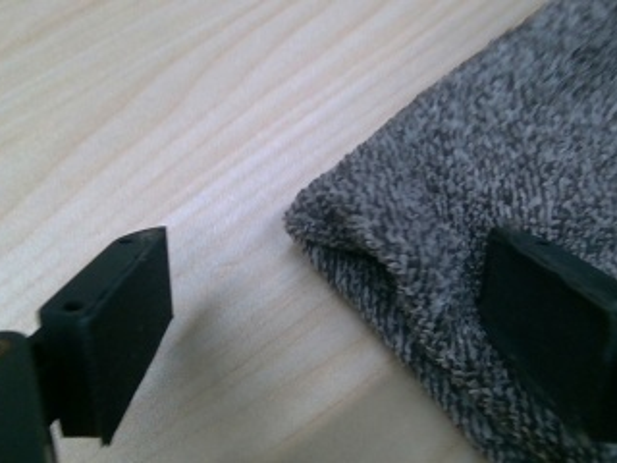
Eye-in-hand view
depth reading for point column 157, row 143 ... 0.13 meters
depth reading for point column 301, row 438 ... 0.10 meters
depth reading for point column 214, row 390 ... 0.10 meters
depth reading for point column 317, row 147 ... 0.13 meters
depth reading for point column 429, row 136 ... 0.10 meters
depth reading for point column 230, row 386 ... 0.10 meters
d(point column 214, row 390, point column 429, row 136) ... 0.08 meters
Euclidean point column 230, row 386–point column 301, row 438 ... 0.02 meters
